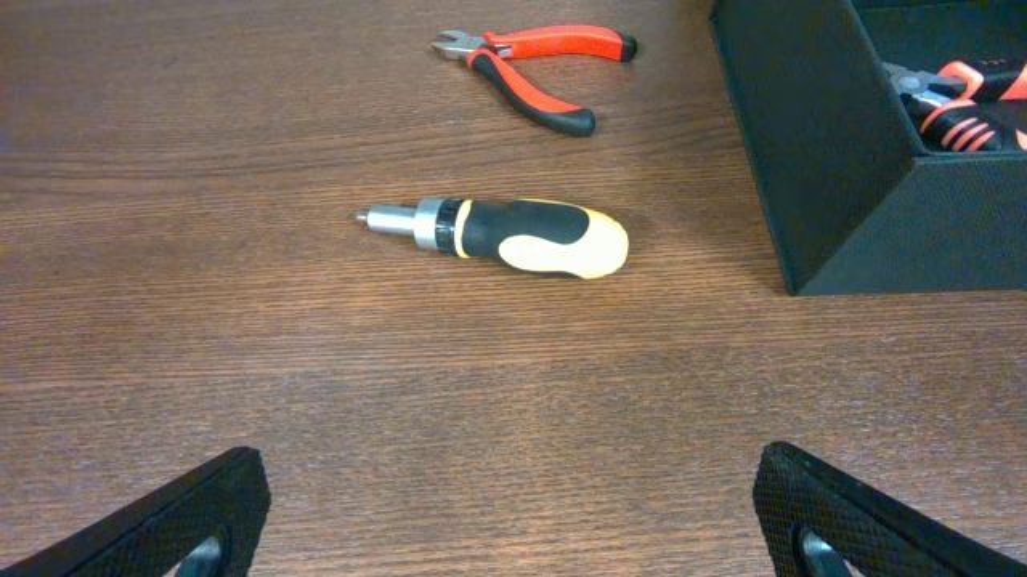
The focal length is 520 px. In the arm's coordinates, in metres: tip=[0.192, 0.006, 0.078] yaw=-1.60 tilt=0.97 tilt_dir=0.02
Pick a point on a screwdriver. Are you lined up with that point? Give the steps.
Screwdriver: at (548, 238)
Where the gripper would land if lowered vertically: (530, 523)
Gap right in the image ≈ 0.008 m
Gap up in the image ≈ 0.096 m
Image right, in the arm's axes = (cos(yaw), sin(yaw)) = (cos(-1.60), sin(-1.60)) = (-0.029, -1.000)
Image up, in the arm's axes = (-sin(yaw), cos(yaw)) = (1.000, -0.029)
Move = gap right × image right + gap up × image up = 0.008 × (-0.029, -1.000) + 0.096 × (1.000, -0.029) = (0.096, -0.011) m
New position = tip + move = (0.192, 0.006) + (0.096, -0.011) = (0.288, -0.005) m
Length of the move = √(0.096² + (-0.011)²) = 0.097 m
Lined up (within 0.02 m)? 0.097 ≥ 0.02, so no
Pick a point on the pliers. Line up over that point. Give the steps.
Pliers: at (594, 40)
Where the gripper would land if lowered vertically: (530, 523)
Gap right in the image ≈ 0.035 m
Gap up in the image ≈ 0.235 m
Image right, in the arm's axes = (cos(yaw), sin(yaw)) = (cos(-1.60), sin(-1.60)) = (-0.029, -1.000)
Image up, in the arm's axes = (-sin(yaw), cos(yaw)) = (1.000, -0.029)
Move = gap right × image right + gap up × image up = 0.035 × (-0.029, -1.000) + 0.235 × (1.000, -0.029) = (0.234, -0.042) m
New position = tip + move = (0.192, 0.006) + (0.234, -0.042) = (0.426, -0.036) m
Length of the move = √(0.234² + (-0.042)²) = 0.238 m
Already lined up (within 0.02 m)? 0.238 ≥ 0.02, so no
